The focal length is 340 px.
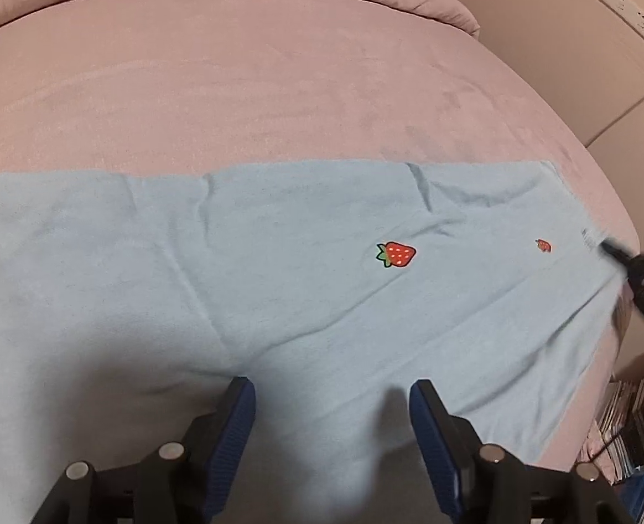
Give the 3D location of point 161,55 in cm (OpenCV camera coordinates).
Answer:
(-13.5, -17.8, 22.3)

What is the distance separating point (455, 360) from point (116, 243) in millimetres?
157

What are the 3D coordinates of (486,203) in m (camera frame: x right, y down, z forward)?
(0.111, -0.043, 0.211)

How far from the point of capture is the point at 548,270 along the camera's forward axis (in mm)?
199

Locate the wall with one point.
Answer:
(528,5)

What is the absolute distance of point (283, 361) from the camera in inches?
4.71

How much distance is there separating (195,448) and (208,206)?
0.339 ft

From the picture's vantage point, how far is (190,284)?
0.124 metres

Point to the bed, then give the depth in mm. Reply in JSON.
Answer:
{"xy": [224, 94], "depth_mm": 203}

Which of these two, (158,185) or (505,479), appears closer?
(505,479)

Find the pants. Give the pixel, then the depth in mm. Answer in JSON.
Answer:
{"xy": [236, 271], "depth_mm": 133}

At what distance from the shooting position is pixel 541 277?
192 millimetres

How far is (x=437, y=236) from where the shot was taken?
17.7 cm

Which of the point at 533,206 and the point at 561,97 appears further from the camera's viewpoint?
the point at 561,97

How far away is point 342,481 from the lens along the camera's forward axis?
0.333ft

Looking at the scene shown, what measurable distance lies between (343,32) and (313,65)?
0.119 metres

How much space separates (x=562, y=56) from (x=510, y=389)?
1084mm

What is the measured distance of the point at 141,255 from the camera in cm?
12.3

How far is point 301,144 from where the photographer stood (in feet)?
0.620

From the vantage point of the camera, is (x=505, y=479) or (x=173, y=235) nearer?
(x=505, y=479)

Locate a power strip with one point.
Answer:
(636,16)
